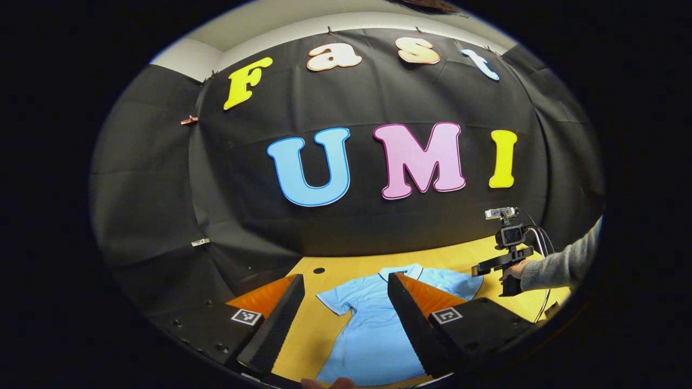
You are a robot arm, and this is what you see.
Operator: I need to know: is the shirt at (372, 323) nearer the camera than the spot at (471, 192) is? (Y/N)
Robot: Y
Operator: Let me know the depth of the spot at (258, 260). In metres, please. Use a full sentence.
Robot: The spot at (258, 260) sits 0.77 metres from the camera.
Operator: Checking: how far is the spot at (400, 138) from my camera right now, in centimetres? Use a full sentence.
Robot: Measured from the camera, the spot at (400, 138) is 58 centimetres away.
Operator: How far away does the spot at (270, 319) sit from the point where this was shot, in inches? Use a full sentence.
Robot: The spot at (270, 319) appears at a camera distance of 3 inches.
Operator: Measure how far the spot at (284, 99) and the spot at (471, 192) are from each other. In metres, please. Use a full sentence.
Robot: The estimated distance from the spot at (471, 192) to the spot at (284, 99) is 0.91 metres.
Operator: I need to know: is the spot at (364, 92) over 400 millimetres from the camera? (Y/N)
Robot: Y
